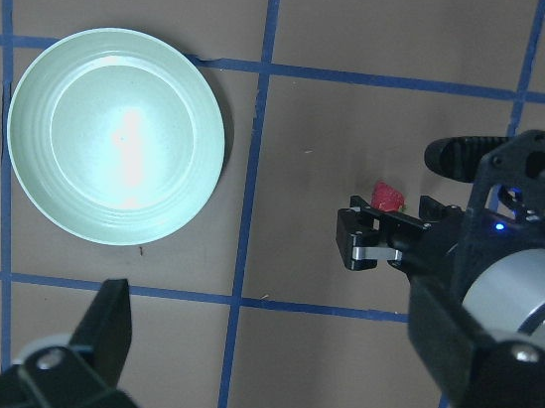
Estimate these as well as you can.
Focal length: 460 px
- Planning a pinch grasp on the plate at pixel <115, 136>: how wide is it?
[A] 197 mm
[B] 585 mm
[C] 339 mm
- [A] 197 mm
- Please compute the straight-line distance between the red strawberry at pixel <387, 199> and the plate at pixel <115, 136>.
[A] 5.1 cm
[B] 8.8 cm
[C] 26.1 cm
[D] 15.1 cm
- [C] 26.1 cm
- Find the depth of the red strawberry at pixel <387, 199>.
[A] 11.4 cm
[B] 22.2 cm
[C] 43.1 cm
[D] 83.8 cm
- [C] 43.1 cm
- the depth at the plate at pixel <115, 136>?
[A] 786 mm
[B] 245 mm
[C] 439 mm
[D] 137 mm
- [C] 439 mm
